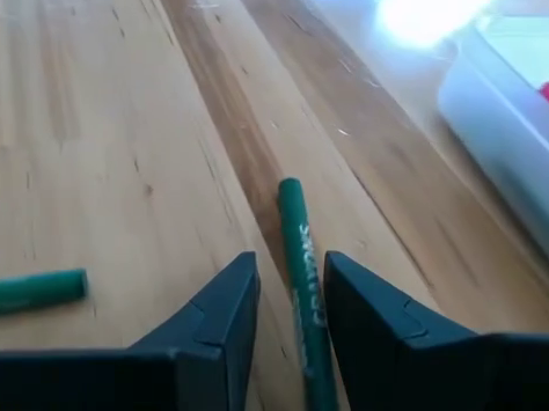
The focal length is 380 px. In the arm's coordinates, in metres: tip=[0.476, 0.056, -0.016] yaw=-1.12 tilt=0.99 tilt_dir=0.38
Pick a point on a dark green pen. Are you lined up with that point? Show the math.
Dark green pen: pixel (297, 266)
Going straight down, the gripper lands at: (286, 268)
Error right in the image ≈ 0.004 m
Error up in the image ≈ 0.000 m
Image right, in the arm's axes = (cos(yaw), sin(yaw)) = (cos(-1.12), sin(-1.12)) = (0.436, -0.900)
Image up, in the arm's axes = (-sin(yaw), cos(yaw)) = (0.900, 0.436)
Move = error right × image right + error up × image up = 0.004 × (0.436, -0.900) + 0.000 × (0.900, 0.436) = (0.002, -0.004) m
New position = tip + move = (0.476, 0.056) + (0.002, -0.004) = (0.478, 0.052) m
Distance to move = √(0.002² + (-0.004)²) = 0.004 m
Lined up (within 0.02 m)? 0.004 < 0.02, so yes
